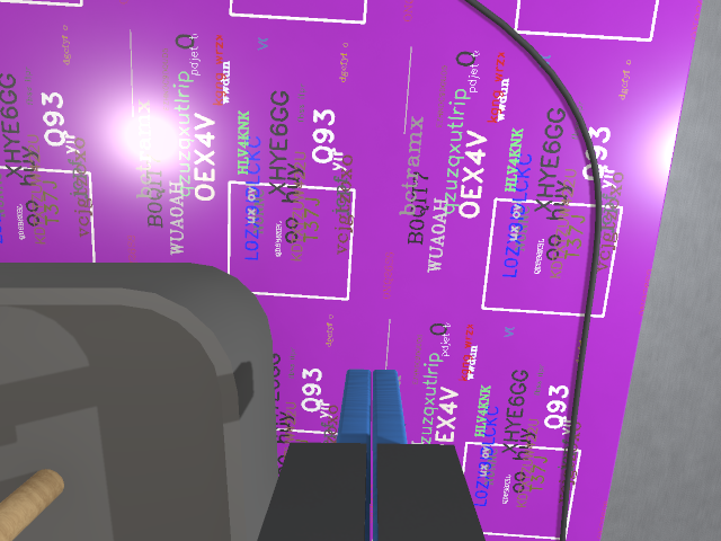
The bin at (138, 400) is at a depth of 28 centimeters.
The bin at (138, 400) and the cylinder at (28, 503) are 8 centimeters apart.
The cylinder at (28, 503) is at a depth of 26 centimeters.
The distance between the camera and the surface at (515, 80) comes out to 24 centimeters.
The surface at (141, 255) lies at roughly 26 centimeters from the camera.
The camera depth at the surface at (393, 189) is 25 centimeters.
